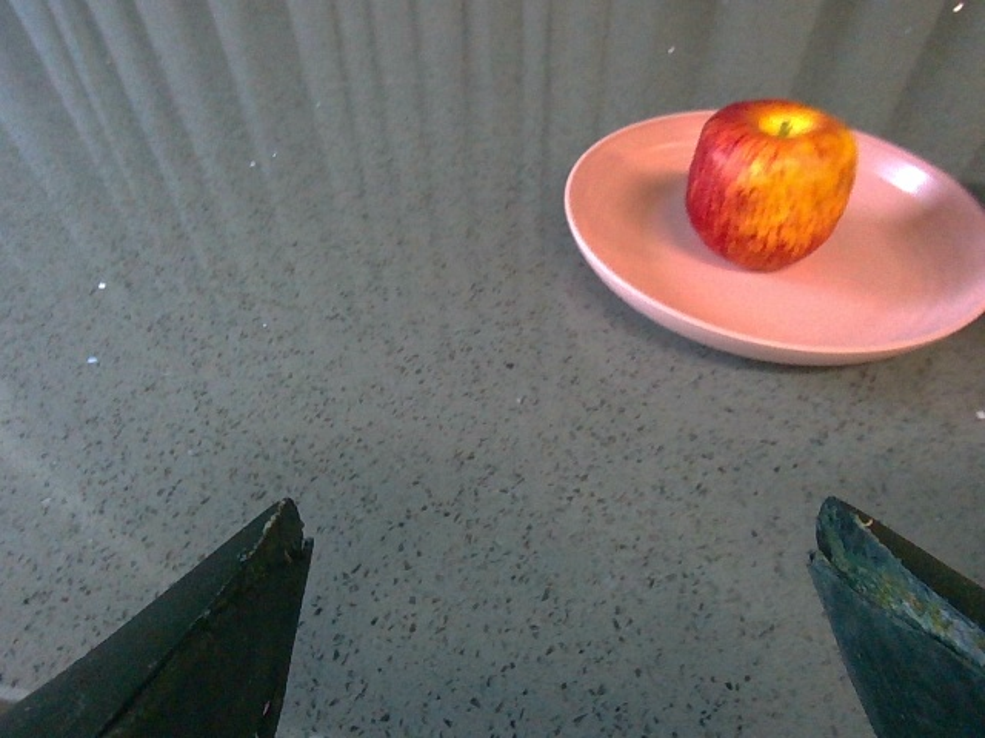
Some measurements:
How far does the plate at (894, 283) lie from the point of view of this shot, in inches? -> 11.2 inches.
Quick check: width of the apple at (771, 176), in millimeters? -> 67 millimeters.
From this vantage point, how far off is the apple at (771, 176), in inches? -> 9.9 inches.
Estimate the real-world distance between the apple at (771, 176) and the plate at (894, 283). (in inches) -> 3.5 inches.
